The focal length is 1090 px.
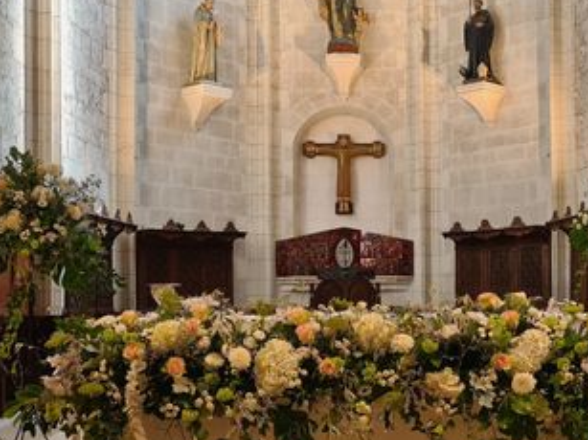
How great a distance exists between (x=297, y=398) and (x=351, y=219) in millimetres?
16074

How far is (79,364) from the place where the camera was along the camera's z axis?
410cm

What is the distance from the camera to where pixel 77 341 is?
4.18 meters

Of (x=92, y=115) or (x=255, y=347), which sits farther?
(x=92, y=115)

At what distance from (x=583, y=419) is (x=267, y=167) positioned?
1594 cm

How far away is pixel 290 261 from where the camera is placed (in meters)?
18.8

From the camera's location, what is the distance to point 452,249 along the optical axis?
62.9ft

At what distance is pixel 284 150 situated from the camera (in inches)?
784

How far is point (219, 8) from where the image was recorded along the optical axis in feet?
64.7

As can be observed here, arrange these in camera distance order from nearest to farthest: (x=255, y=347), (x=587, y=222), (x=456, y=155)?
1. (x=255, y=347)
2. (x=587, y=222)
3. (x=456, y=155)

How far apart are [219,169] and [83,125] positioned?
153 inches

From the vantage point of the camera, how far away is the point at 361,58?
65.6 ft

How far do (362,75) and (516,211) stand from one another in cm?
395

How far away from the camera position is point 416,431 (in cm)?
418

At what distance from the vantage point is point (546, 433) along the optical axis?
412cm

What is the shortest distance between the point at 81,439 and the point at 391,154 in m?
15.9

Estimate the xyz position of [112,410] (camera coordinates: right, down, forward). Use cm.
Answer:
(-67, 71, 405)

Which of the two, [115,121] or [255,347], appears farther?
[115,121]

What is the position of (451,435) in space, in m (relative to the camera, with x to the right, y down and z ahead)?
(0.62, 0.85, 4.22)

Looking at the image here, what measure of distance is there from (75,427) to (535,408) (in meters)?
1.72

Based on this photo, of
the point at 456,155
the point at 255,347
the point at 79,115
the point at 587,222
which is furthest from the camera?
the point at 456,155

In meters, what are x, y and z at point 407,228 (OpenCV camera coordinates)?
(2.05, 0.16, 19.62)
